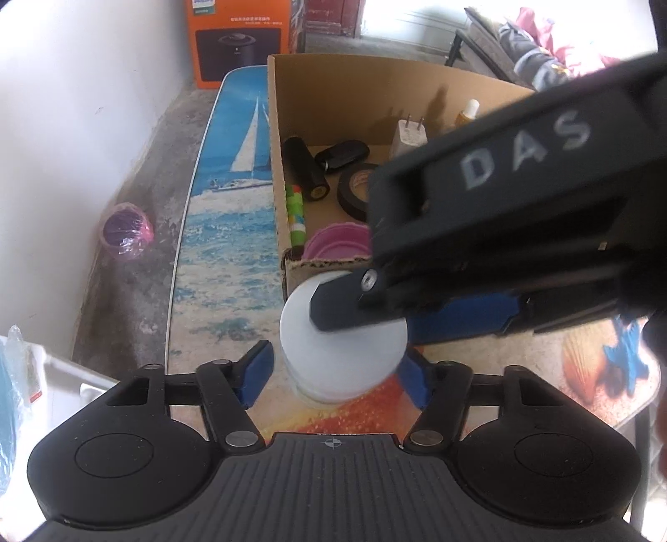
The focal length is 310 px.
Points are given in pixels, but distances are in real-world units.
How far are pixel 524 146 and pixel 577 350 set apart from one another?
31.0 cm

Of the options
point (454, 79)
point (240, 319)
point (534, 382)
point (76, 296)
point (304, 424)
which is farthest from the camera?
point (76, 296)

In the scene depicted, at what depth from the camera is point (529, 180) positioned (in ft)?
0.105

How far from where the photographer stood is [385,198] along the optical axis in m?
0.051

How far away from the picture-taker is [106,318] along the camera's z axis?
63.2 centimetres

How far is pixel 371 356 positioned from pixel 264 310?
13.4 cm

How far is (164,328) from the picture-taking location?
0.647 m

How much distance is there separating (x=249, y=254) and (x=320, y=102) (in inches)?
6.19

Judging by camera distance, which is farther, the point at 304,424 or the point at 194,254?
the point at 194,254

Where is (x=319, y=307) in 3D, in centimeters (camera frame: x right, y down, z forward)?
(-0.5, 1.1, 10.5)

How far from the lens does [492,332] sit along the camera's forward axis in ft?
0.373

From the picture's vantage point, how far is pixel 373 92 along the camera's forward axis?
0.262m

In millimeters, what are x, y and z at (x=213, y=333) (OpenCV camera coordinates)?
(-88, 42, 209)

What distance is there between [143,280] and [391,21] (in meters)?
1.874

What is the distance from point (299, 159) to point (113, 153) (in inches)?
32.05

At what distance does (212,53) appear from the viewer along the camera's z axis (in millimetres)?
943

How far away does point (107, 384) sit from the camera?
410 mm

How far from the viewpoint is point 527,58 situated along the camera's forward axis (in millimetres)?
554

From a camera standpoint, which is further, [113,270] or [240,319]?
[113,270]

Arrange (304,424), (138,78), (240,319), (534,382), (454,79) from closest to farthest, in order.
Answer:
(534,382), (304,424), (240,319), (454,79), (138,78)

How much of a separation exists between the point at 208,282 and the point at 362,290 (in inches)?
6.89

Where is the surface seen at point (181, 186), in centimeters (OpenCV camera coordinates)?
(-47.0, -27.1, 84.2)

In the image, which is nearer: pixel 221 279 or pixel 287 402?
pixel 287 402
